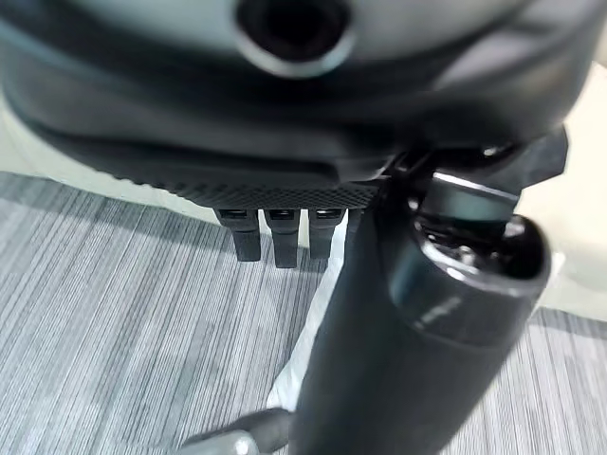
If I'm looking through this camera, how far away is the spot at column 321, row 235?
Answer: Maybe 13.5 cm.
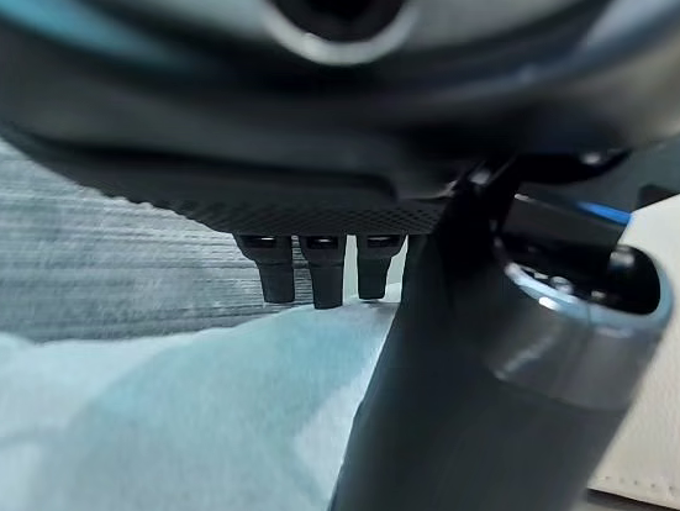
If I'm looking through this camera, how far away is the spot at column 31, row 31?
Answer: Maybe 4.8 cm.
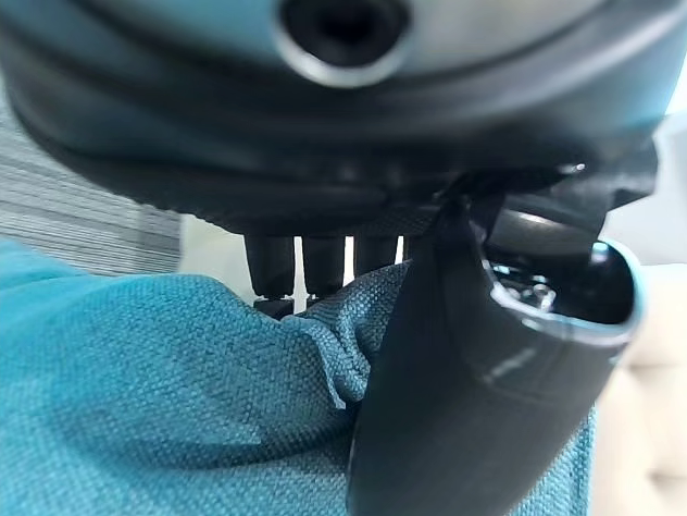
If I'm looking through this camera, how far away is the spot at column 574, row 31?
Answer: Maybe 4.8 cm.
